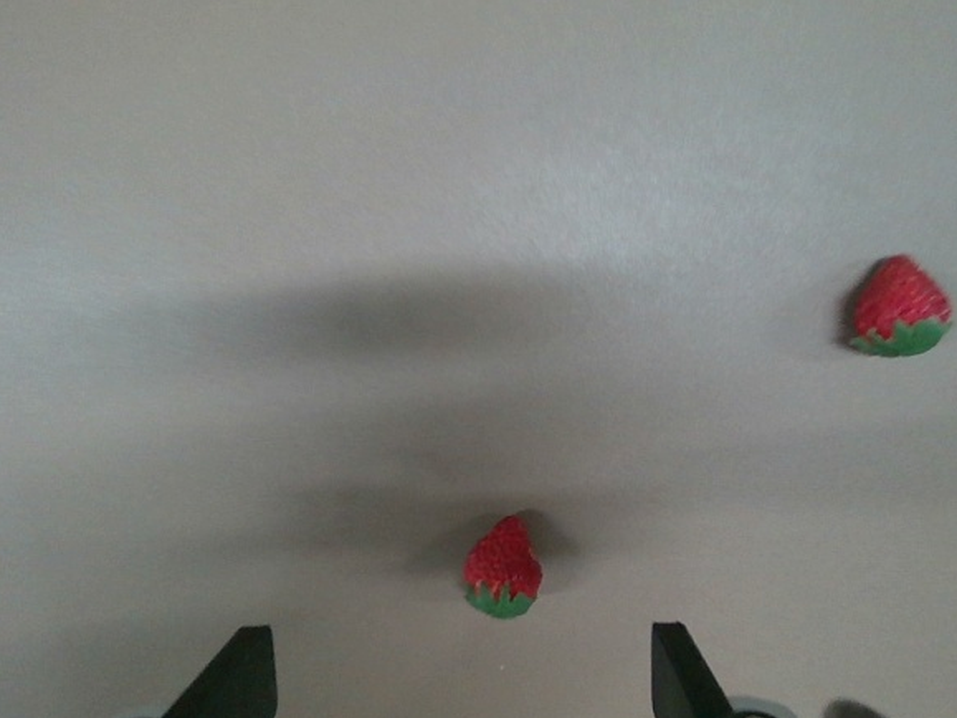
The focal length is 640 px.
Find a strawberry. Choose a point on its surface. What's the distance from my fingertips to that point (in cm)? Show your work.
Where the fingertips would meet: pixel (462, 631), depth ≈ 16.4 cm
Strawberry: pixel (903, 313), depth ≈ 23.0 cm
Ahead = object depth - fingertip depth = 23.0 - 16.4 = 6.6 cm
Right of the fingertips ≈ 15.5 cm
Down from the fingertips ≈ -9.0 cm
Distance = √(ahead² + right² + down²) = √(6.6² + 15.5² + (-9.0)²) = 19.1 cm
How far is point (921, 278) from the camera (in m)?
0.234
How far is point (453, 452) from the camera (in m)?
0.268
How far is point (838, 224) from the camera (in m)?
0.246
